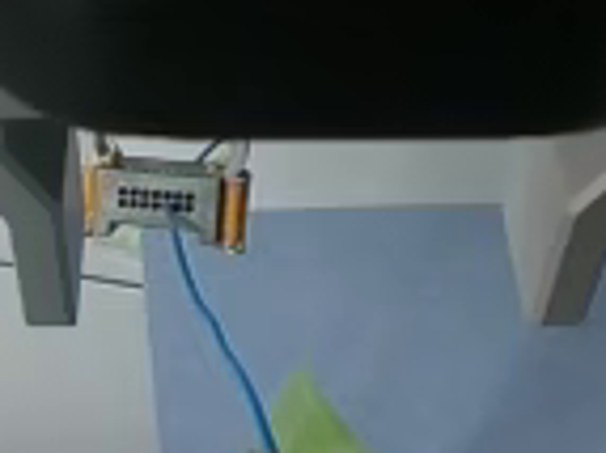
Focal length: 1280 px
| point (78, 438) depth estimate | 1036 millimetres. |
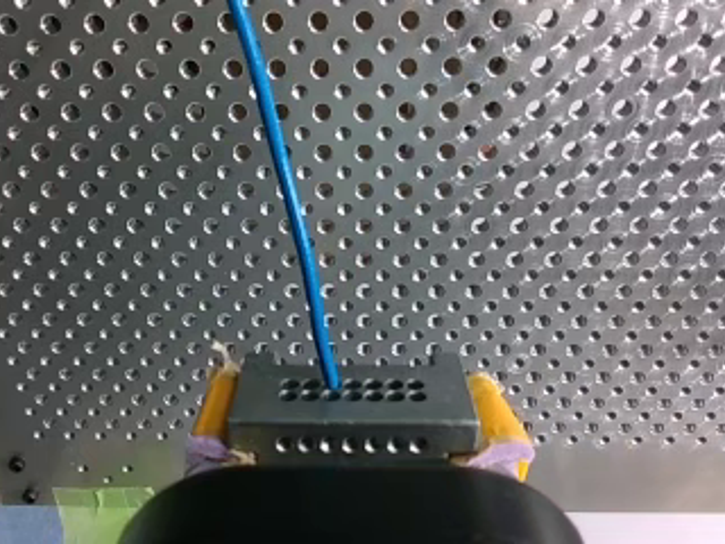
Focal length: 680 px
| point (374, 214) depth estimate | 343 millimetres. |
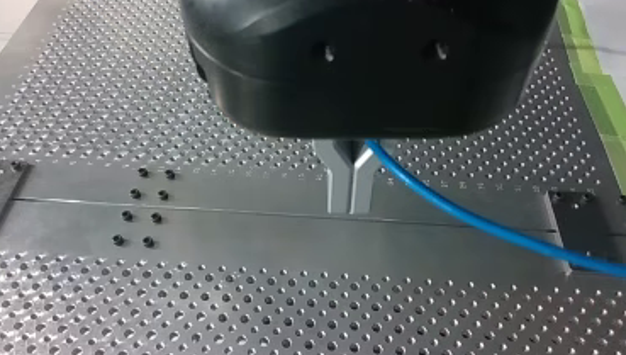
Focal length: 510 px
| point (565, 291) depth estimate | 494 millimetres. |
